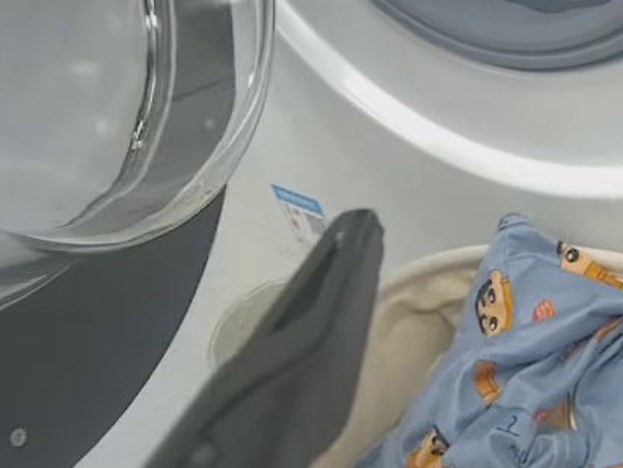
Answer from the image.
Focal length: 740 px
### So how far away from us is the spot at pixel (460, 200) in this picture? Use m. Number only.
0.564

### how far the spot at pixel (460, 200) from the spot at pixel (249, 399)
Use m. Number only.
0.493

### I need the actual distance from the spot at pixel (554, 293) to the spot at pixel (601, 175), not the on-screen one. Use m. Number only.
0.087

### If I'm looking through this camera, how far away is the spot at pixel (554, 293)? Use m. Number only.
0.432

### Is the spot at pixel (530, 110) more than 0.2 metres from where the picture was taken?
Yes

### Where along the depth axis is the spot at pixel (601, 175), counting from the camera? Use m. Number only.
0.454

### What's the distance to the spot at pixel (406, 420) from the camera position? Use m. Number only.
0.455

